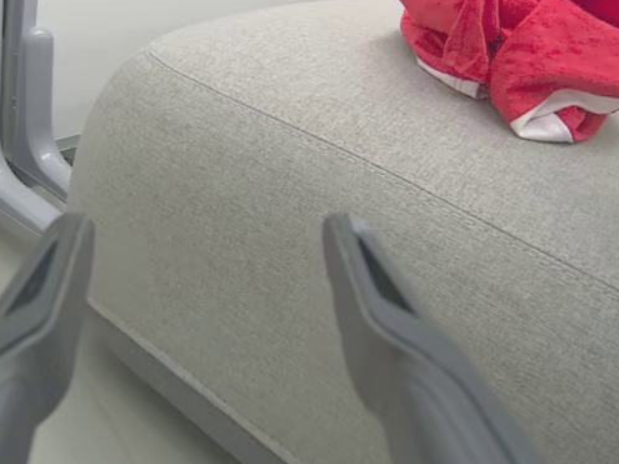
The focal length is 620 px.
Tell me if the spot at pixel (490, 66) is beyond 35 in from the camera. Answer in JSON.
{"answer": false}
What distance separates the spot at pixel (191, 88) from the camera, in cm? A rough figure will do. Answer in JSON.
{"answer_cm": 42}
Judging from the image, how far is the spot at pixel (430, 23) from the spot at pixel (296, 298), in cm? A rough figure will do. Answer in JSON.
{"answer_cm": 21}
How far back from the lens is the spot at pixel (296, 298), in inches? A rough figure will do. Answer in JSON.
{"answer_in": 15}
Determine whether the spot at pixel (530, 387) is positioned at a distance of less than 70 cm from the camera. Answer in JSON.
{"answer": true}
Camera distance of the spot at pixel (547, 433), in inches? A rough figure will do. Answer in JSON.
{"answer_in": 13}
